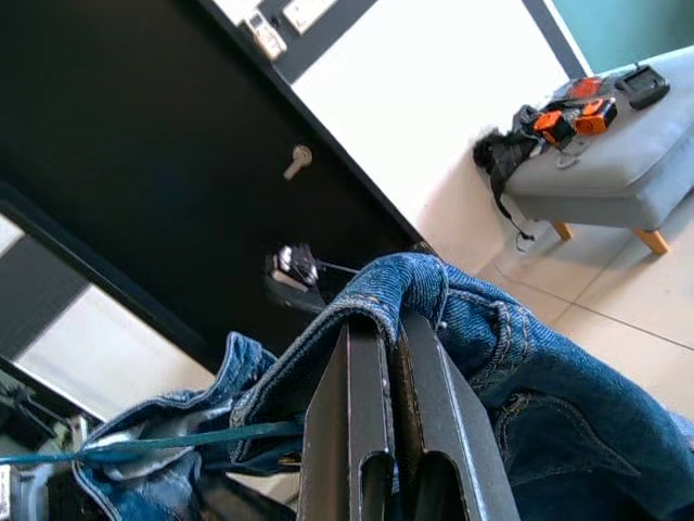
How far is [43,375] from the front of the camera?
4.091ft

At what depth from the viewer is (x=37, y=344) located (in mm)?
1225

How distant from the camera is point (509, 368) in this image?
0.373 ft

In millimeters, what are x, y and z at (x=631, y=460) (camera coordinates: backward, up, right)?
(-125, -59, 82)

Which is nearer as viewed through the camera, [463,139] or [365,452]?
[365,452]

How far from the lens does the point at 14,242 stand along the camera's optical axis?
3.790 ft

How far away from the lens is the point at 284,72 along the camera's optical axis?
1.264m

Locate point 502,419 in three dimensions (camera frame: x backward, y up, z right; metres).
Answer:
(-0.123, -0.046, 0.044)

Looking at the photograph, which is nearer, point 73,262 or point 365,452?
point 365,452

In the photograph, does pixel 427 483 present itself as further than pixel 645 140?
No

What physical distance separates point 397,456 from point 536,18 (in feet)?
5.462

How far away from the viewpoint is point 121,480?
0.193m

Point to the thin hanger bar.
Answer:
[163,443]

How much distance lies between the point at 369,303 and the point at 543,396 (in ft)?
0.208

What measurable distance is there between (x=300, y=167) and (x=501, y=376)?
1316mm

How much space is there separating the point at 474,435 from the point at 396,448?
0.013 meters

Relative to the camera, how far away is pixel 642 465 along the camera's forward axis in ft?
0.411

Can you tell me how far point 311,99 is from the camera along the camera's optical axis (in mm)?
1294
